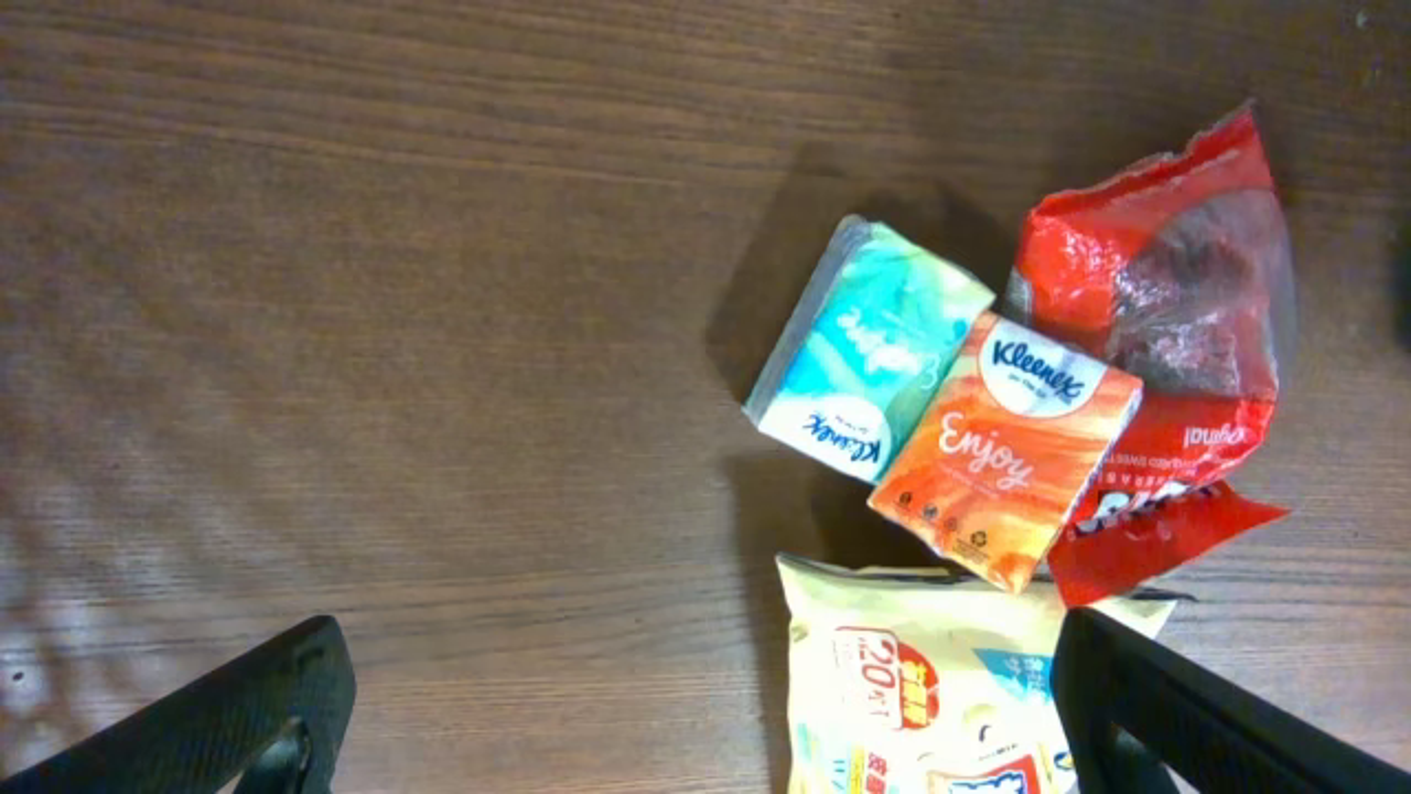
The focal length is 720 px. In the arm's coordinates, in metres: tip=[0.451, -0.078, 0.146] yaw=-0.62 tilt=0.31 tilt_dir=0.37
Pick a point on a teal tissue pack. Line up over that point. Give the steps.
Teal tissue pack: pixel (889, 307)
Where the gripper would land: (627, 407)
Error right in the image ≈ 0.080 m
Error up in the image ≈ 0.035 m
Image right, in the arm's axes = (cos(yaw), sin(yaw)) = (cos(-0.62), sin(-0.62)) = (0.814, -0.581)
Image up, in the arm's axes = (-sin(yaw), cos(yaw)) = (0.581, 0.814)
Move = error right × image right + error up × image up = 0.080 × (0.814, -0.581) + 0.035 × (0.581, 0.814) = (0.085, -0.018) m
Target = tip + move = (0.451, -0.078) + (0.085, -0.018) = (0.536, -0.096) m
Length of the move = √(0.085² + (-0.018)²) = 0.087 m
Lined up to begin with (within 0.02 m)? 0.087 ≥ 0.02, so no
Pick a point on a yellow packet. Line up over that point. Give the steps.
Yellow packet: pixel (922, 715)
Where the gripper would land: (627, 407)
Error right in the image ≈ 0.092 m
Error up in the image ≈ -0.098 m
Image right, in the arm's axes = (cos(yaw), sin(yaw)) = (cos(-0.62), sin(-0.62)) = (0.814, -0.581)
Image up, in the arm's axes = (-sin(yaw), cos(yaw)) = (0.581, 0.814)
Move = error right × image right + error up × image up = 0.092 × (0.814, -0.581) + (-0.098) × (0.581, 0.814) = (0.018, -0.133) m
Target = tip + move = (0.451, -0.078) + (0.018, -0.133) = (0.469, -0.211) m
Length of the move = √(0.018² + (-0.133)²) = 0.134 m
Lined up to begin with (within 0.02 m)? 0.134 ≥ 0.02, so no
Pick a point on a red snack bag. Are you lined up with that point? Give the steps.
Red snack bag: pixel (1154, 272)
Where the gripper would land: (627, 407)
Error right in the image ≈ 0.157 m
Error up in the image ≈ 0.047 m
Image right, in the arm's axes = (cos(yaw), sin(yaw)) = (cos(-0.62), sin(-0.62)) = (0.814, -0.581)
Image up, in the arm's axes = (-sin(yaw), cos(yaw)) = (0.581, 0.814)
Move = error right × image right + error up × image up = 0.157 × (0.814, -0.581) + 0.047 × (0.581, 0.814) = (0.155, -0.053) m
Target = tip + move = (0.451, -0.078) + (0.155, -0.053) = (0.606, -0.131) m
Length of the move = √(0.155² + (-0.053)²) = 0.164 m
Lined up (within 0.02 m)? 0.164 ≥ 0.02, so no
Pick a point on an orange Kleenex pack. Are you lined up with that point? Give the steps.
Orange Kleenex pack: pixel (982, 486)
Where the gripper would land: (627, 407)
Error right in the image ≈ 0.105 m
Error up in the image ≈ -0.017 m
Image right, in the arm's axes = (cos(yaw), sin(yaw)) = (cos(-0.62), sin(-0.62)) = (0.814, -0.581)
Image up, in the arm's axes = (-sin(yaw), cos(yaw)) = (0.581, 0.814)
Move = error right × image right + error up × image up = 0.105 × (0.814, -0.581) + (-0.017) × (0.581, 0.814) = (0.076, -0.075) m
Target = tip + move = (0.451, -0.078) + (0.076, -0.075) = (0.527, -0.153) m
Length of the move = √(0.076² + (-0.075)²) = 0.107 m
Lined up (within 0.02 m)? 0.107 ≥ 0.02, so no
